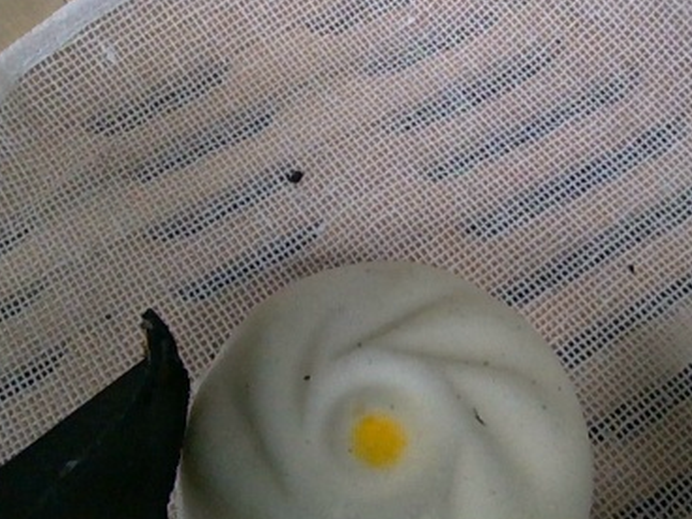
How do the white pleated bun at (x=382, y=454) and the point at (x=595, y=416) compare, which is closer to the camera?
A: the white pleated bun at (x=382, y=454)
B: the point at (x=595, y=416)
Answer: A
How do the point at (x=32, y=160) and the point at (x=292, y=288) compare, which is closer to the camera?
A: the point at (x=292, y=288)
B: the point at (x=32, y=160)
Answer: A
How do the point at (x=578, y=94) and the point at (x=220, y=412) compare, which is closer to the camera?
A: the point at (x=220, y=412)
B: the point at (x=578, y=94)
Answer: A
If I'm looking through this camera, how far away is the point at (x=612, y=343)?
A: 219 mm
B: 125 mm
C: 71 mm
Answer: B
